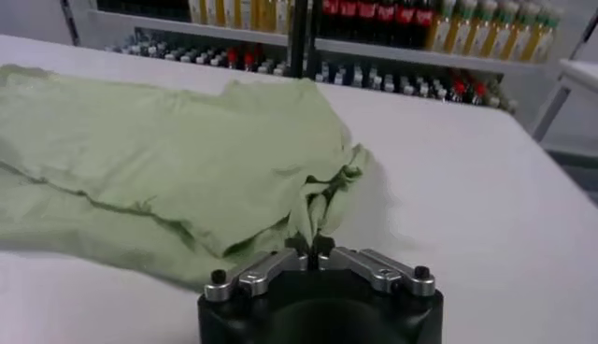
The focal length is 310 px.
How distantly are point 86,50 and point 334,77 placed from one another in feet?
3.142

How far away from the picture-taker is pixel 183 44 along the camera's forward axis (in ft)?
5.032

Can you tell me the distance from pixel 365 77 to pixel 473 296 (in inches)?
49.07

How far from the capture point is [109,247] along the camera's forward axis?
24.6cm

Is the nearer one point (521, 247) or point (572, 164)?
point (521, 247)

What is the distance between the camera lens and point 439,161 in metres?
0.412

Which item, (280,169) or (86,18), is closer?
(280,169)

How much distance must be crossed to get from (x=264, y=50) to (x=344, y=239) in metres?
1.367

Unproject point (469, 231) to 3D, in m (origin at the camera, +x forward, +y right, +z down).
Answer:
(0.309, 0.168, 0.056)

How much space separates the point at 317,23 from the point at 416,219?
1.085 meters

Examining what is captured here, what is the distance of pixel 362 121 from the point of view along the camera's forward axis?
48.6 centimetres

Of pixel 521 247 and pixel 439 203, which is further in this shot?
pixel 439 203

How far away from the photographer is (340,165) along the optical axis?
1.129 ft

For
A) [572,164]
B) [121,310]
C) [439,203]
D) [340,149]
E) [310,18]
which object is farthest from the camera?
[572,164]

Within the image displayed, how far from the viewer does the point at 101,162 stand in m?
0.336

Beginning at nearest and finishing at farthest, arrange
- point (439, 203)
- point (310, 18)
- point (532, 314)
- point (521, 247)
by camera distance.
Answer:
point (532, 314)
point (521, 247)
point (439, 203)
point (310, 18)

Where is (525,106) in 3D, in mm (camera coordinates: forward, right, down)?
(1360, 988, -308)

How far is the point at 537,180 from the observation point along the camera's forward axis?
0.394m

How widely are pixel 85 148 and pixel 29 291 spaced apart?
0.188 metres

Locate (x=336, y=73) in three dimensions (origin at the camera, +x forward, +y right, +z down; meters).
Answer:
(1.395, 0.155, -0.461)

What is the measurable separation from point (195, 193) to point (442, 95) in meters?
1.226

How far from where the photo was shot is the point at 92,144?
36.6 cm

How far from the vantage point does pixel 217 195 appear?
0.300 m
